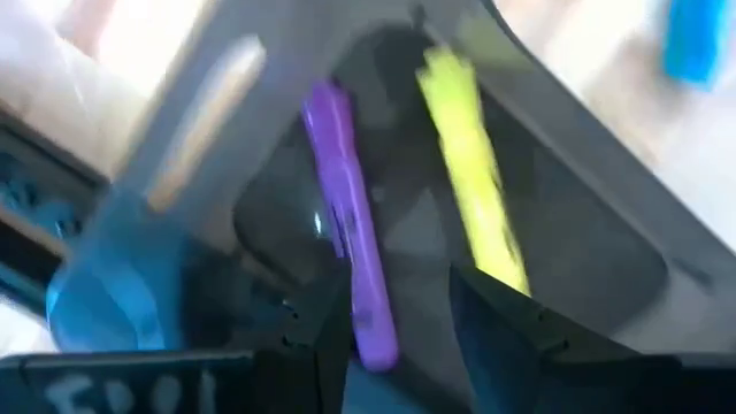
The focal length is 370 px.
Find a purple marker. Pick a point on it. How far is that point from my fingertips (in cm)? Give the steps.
Where the fingertips would meet: pixel (405, 275), depth ≈ 11.0 cm
Purple marker: pixel (338, 207), depth ≈ 14.8 cm
Forward = object depth − fingertip depth = 14.8 − 11.0 = 3.8 cm
Right of the fingertips ≈ -2.3 cm
Down from the fingertips ≈ -2.0 cm
Total distance = √(forward² + right² + down²) = √(3.8² + (-2.3)² + (-2.0)²) = 4.9 cm
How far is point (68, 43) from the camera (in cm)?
14.2
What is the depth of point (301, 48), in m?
0.136
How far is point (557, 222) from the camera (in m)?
0.153
